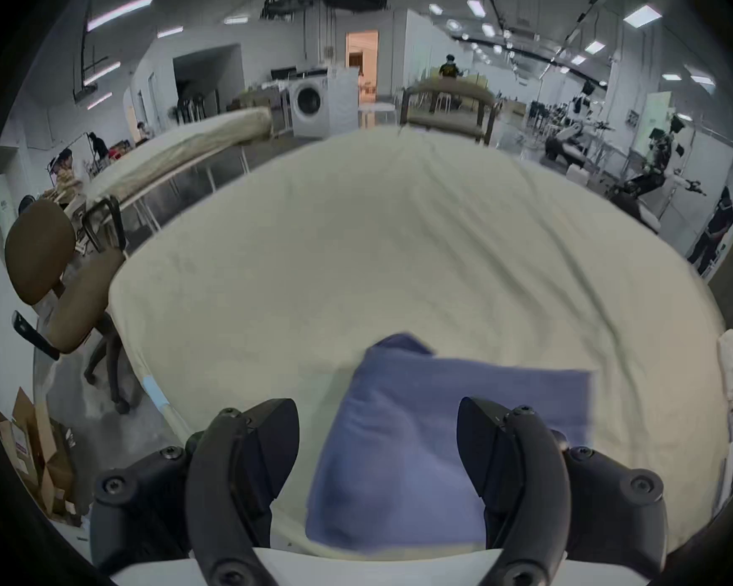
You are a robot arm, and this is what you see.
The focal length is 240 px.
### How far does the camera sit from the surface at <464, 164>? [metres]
About 0.556 metres.

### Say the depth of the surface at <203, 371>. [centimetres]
About 21.0 centimetres.

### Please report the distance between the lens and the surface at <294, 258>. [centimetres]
About 31.3 centimetres.

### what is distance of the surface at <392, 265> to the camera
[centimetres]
About 29.8 centimetres.

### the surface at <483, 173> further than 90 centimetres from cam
No.

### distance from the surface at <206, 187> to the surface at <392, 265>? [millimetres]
About 2713 millimetres.

